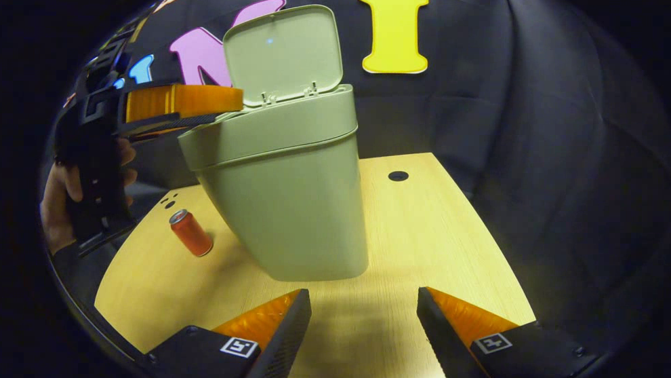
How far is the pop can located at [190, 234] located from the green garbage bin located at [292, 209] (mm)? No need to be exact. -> That's roughly 325 millimeters.
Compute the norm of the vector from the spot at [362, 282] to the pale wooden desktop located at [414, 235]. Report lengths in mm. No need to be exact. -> Close to 142 millimeters.
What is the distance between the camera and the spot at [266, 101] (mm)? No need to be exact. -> 344 millimeters from the camera.
